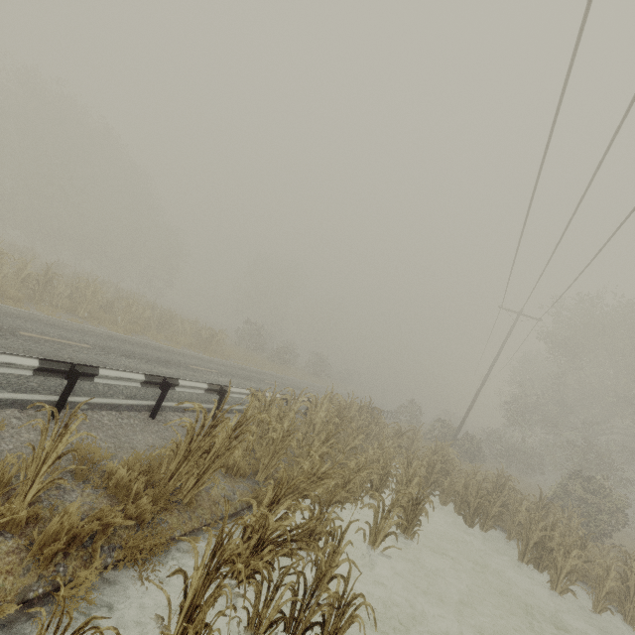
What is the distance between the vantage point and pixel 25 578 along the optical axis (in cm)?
292

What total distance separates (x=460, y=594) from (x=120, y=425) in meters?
8.37

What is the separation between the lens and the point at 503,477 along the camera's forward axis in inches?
494

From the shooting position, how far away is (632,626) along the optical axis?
8.27 meters

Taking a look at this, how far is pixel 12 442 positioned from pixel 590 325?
32981 millimetres

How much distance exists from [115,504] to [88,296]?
13765 millimetres

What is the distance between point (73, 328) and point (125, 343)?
1.70 metres

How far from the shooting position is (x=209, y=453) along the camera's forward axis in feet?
15.6

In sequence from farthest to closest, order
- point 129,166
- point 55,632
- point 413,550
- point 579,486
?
point 129,166 → point 579,486 → point 413,550 → point 55,632

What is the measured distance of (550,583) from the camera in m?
8.29

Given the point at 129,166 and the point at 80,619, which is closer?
the point at 80,619

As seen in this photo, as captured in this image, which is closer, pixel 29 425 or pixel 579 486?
pixel 29 425

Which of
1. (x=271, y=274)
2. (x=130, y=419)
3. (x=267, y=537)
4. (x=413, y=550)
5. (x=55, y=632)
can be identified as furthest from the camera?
(x=271, y=274)

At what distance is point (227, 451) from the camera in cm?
473

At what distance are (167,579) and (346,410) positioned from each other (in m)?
8.70

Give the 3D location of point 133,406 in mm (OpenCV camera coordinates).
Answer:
(-4148, 2002, 7156)

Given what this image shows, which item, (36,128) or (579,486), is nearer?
(579,486)

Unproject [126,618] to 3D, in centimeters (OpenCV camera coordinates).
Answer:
(-204, 322, 339)

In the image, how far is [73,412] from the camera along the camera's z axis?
3566 mm

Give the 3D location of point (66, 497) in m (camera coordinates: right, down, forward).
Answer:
(-3.08, 2.22, 3.91)

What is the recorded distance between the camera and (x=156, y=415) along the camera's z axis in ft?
23.6
